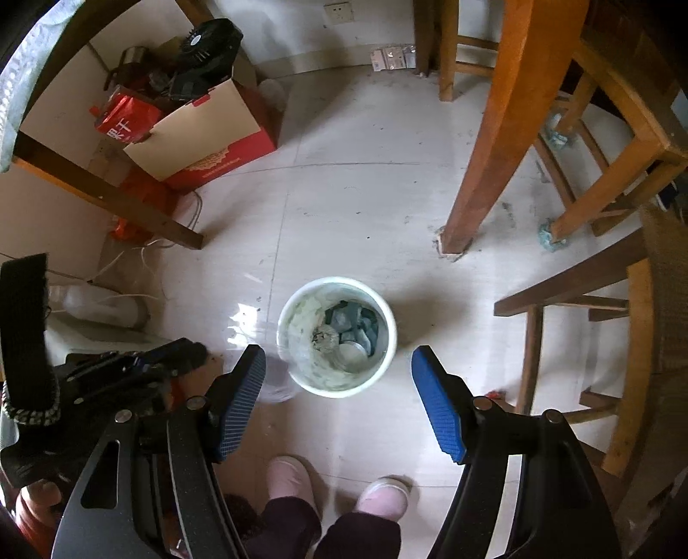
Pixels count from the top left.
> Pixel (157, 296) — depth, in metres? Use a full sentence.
Pixel (157, 296) sits 0.674 metres from the camera.
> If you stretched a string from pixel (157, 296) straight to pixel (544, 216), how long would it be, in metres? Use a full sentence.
The estimated distance from pixel (544, 216) to pixel (157, 296) is 1.084 metres.
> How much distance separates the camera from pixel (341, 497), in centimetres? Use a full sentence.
From where the picture was taken, pixel (341, 497) is about 46.6 centimetres away.
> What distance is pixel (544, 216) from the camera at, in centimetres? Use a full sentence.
In this image, the depth of pixel (544, 216) is roughly 47.8 centimetres.
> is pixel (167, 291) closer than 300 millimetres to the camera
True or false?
false
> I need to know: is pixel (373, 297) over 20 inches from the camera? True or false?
false
